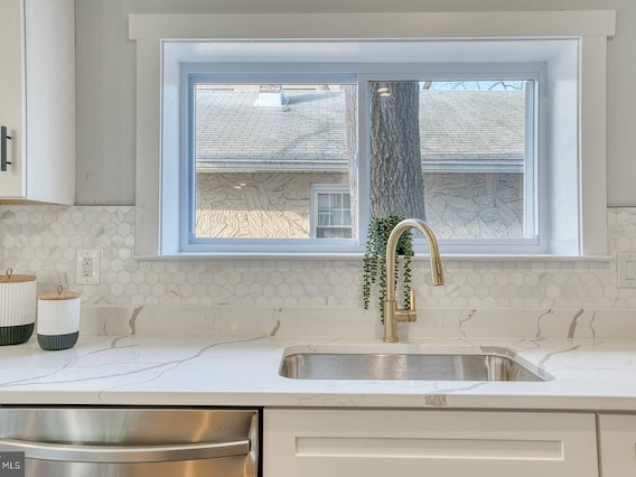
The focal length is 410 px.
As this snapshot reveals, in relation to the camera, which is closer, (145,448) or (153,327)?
(145,448)

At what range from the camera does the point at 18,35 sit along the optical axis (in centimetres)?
115

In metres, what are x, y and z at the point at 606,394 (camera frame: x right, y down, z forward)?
(0.62, 0.33, 0.90)

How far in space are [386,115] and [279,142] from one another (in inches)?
17.7

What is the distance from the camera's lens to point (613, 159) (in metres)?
1.46

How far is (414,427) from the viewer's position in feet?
2.97

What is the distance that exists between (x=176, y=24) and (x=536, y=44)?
1.29 metres

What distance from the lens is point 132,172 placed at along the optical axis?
147 cm

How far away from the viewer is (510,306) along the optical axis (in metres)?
1.44

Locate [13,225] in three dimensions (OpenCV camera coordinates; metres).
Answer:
(-1.08, -0.05, 1.44)

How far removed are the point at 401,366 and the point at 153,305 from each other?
878 mm

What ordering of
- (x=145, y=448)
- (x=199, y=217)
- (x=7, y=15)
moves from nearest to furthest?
(x=145, y=448) < (x=7, y=15) < (x=199, y=217)

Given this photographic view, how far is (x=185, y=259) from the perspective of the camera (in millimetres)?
1437

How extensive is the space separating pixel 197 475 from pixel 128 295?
769 mm

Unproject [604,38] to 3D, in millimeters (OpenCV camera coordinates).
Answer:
(980, -686, 1446)

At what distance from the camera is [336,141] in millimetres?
1691

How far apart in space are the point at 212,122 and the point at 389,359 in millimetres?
1149

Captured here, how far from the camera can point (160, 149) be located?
1455mm

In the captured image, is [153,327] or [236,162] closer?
[153,327]

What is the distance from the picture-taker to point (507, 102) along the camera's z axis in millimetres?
1696

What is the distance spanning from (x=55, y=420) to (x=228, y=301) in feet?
2.13

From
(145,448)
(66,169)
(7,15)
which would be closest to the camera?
(145,448)
